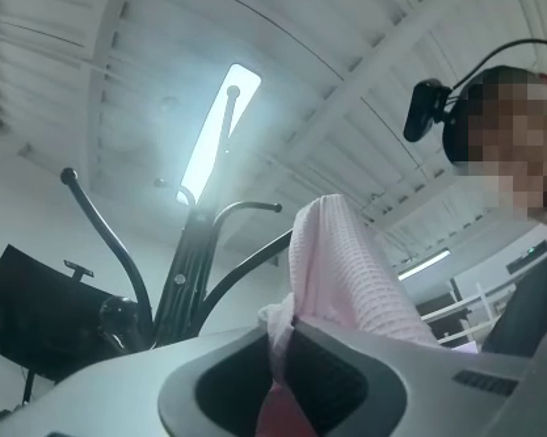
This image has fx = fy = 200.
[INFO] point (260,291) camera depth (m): 2.36
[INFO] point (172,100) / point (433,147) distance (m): 2.32
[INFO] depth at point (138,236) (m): 1.86
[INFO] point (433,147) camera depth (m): 1.51
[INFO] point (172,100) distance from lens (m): 1.33
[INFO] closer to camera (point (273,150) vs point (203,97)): point (203,97)
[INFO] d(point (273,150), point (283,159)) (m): 0.18
